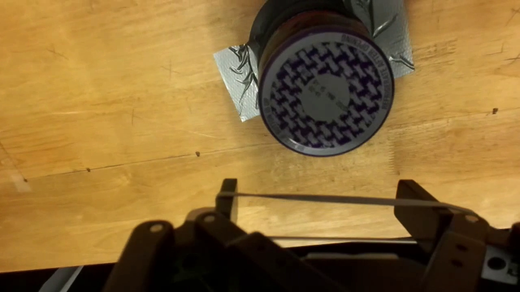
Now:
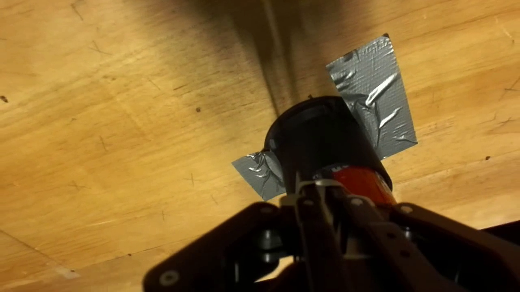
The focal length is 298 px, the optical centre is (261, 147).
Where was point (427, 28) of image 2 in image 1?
out of view
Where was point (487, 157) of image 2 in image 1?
[494, 110]
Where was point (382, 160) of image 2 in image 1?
hidden
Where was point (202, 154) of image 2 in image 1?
[185, 36]
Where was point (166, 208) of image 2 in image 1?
[138, 106]
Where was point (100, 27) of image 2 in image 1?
out of view
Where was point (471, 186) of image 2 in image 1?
[477, 153]
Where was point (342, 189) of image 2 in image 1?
on the gripper
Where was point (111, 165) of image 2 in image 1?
[93, 30]
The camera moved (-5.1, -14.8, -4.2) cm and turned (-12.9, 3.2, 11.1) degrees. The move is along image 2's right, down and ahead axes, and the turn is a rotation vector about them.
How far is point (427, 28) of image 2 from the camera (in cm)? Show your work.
Match in image 1: out of view, so can't triangulate
Depth by eye ≈ 21.7 cm
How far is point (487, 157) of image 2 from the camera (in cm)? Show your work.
Match in image 1: (494, 110)
Lens distortion: small
With the camera's turn undone = (494, 110) rotated by (12.9, -3.2, -11.1) degrees = (466, -3)
Disparity in y = -3 − 157 = -160 px
Pixels from centre = -3 − 147 = -150 px
Depth = (focal length × move down − pixels from centre × move ahead) / disparity = (298 × (-14.8) − (-150) × (-4.2)) / (-160) = (-4410.4 − 630) / (-160) = -5040.4 / (-160) = 31.5 cm
